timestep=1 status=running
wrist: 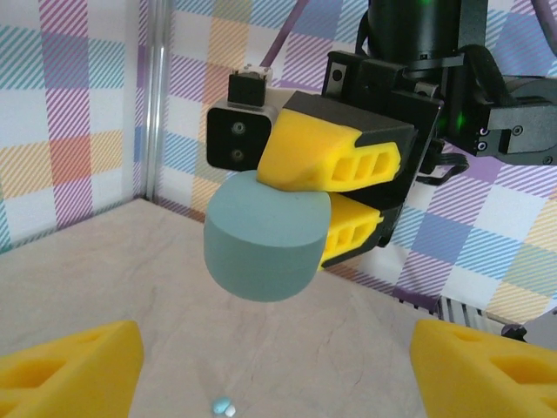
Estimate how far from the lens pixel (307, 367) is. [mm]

472 mm

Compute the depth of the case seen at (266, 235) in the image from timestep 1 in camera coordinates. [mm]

98 mm

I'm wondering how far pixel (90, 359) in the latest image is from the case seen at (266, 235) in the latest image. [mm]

51 mm

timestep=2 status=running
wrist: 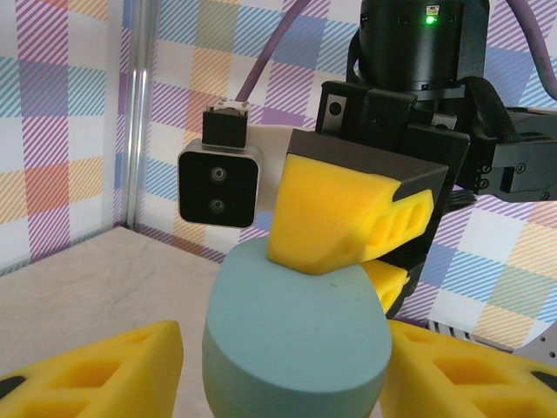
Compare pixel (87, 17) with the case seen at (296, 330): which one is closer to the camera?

The case seen at (296, 330)

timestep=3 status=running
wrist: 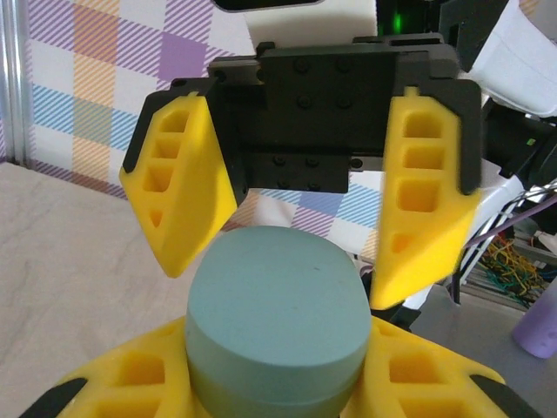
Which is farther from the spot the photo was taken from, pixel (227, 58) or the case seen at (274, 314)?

Pixel (227, 58)

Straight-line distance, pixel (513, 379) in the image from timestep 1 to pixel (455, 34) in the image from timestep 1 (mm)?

213 mm

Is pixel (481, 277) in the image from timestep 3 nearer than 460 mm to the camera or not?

No

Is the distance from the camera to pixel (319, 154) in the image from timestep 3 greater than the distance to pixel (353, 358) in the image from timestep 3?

Yes

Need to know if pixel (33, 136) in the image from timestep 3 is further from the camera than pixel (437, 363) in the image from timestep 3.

Yes

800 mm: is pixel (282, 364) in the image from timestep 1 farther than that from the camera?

No

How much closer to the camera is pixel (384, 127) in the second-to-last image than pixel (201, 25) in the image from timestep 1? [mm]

580 mm

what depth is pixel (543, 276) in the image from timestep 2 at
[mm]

618 mm

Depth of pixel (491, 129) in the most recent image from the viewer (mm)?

386 mm

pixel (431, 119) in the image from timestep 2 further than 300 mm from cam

No

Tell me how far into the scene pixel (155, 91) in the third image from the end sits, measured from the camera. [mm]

777 mm

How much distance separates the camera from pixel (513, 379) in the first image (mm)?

70 mm

